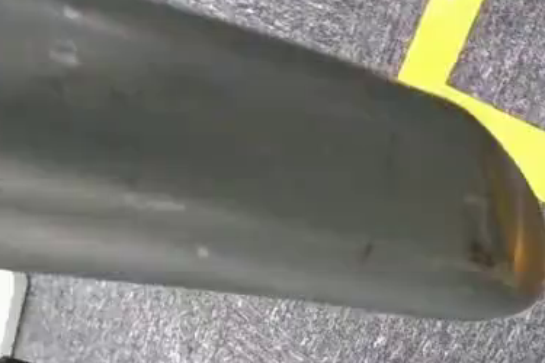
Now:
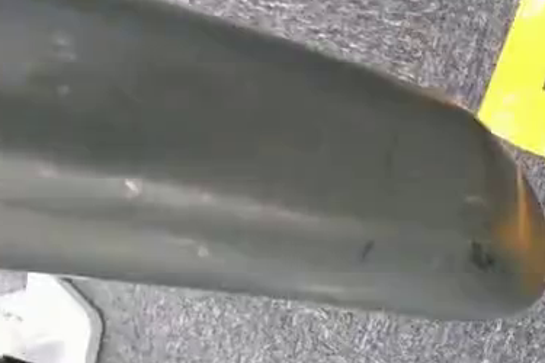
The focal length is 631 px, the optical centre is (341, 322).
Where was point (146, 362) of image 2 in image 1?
[69, 321]
